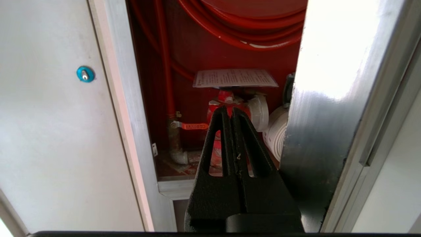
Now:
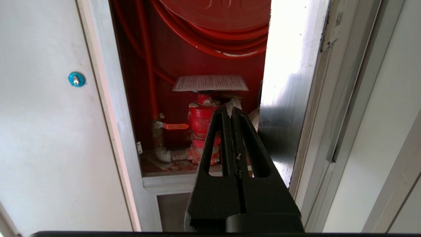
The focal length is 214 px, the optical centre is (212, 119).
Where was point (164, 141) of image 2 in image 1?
[181, 141]
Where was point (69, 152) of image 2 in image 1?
[78, 151]
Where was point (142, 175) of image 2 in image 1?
[158, 179]
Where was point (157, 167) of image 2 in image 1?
[173, 169]
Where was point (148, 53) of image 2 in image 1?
[164, 44]
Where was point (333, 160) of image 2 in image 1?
[367, 164]
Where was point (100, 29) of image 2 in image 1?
[113, 16]
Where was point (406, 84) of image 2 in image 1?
out of view
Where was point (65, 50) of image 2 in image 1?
[73, 42]
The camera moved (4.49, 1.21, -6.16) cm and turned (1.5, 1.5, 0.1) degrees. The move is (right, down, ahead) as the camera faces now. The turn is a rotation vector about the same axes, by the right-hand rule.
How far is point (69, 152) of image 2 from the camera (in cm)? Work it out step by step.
In image 1: (78, 151)
Lens distortion: small
Without the rotation = (78, 151) rotated by (-1.5, -1.5, -0.1) degrees = (70, 158)
Shift in y = 158 - 152 = 6 px, too small to triangulate
Estimated depth: about 82.4 cm
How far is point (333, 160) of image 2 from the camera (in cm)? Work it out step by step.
In image 1: (367, 164)
Lens distortion: small
Without the rotation = (367, 164) rotated by (-1.5, -1.5, -0.1) degrees = (360, 169)
Shift in x = 360 - 333 = 27 px
Pixels from centre = 360 - 212 = 148 px
Depth = (focal length * move right - pixels from centre * move ahead) / shift = (214 * 4.49 - 148 * (-6.16)) / 27 = (960.86 - (-911.68)) / 27 = 1872.54 / 27 = 69.4 cm
